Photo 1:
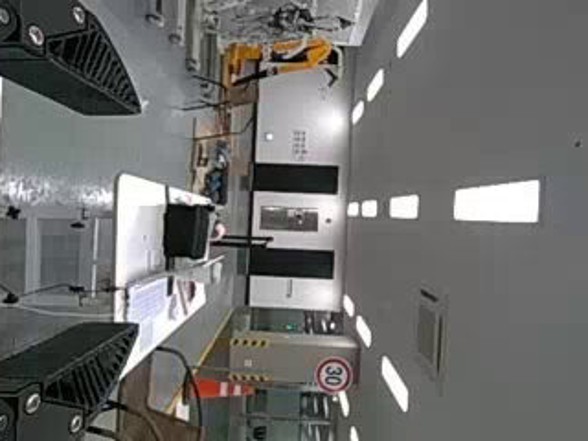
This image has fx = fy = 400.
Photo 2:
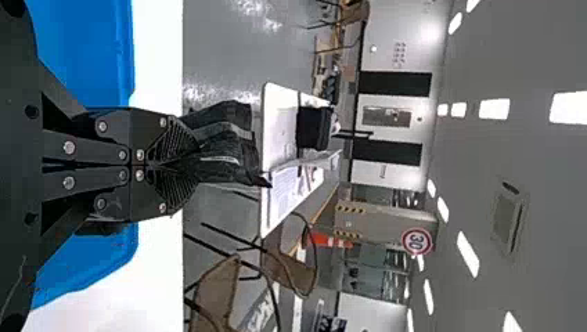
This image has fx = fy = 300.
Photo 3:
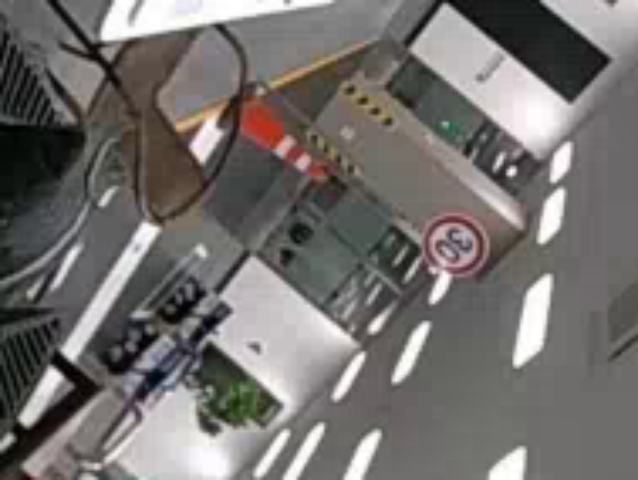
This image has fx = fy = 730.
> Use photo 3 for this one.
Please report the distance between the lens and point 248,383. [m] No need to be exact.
~10.0 m
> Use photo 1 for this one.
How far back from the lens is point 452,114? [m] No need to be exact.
~3.9 m
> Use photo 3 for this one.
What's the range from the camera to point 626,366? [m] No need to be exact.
~3.9 m
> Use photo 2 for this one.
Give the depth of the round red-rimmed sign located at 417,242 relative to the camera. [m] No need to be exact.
~4.9 m
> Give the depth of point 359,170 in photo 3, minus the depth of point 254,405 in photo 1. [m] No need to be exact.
-2.0 m
